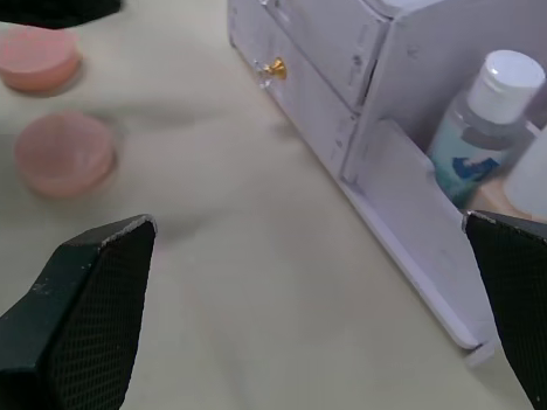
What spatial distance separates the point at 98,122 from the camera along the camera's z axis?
0.271 meters

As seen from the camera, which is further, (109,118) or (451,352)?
(109,118)

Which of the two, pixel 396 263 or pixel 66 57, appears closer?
pixel 396 263

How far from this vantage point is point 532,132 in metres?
0.175

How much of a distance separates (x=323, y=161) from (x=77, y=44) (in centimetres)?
19.9

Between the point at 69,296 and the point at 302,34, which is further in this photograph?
the point at 302,34

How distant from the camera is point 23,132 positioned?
10.16 inches

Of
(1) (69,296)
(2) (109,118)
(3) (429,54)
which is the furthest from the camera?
(2) (109,118)

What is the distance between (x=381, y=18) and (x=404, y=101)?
0.156 feet

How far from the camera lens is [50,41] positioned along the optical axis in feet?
0.994

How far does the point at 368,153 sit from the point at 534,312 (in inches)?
6.55

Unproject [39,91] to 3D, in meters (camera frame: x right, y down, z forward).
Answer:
(-0.153, -0.074, 0.293)

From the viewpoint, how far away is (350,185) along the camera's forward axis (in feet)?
0.848

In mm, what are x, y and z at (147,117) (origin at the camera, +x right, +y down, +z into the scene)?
(-80, -56, 289)

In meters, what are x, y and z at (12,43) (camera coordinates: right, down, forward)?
(-0.174, -0.108, 0.298)

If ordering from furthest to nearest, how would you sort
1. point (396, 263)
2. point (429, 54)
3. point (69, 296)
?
point (396, 263)
point (429, 54)
point (69, 296)

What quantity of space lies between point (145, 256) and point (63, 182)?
0.174 metres

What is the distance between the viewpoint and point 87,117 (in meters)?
0.271

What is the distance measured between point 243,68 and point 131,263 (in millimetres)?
262

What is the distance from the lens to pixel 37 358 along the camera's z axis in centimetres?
5.6

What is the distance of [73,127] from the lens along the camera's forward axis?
0.265 meters

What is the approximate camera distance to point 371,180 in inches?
9.58
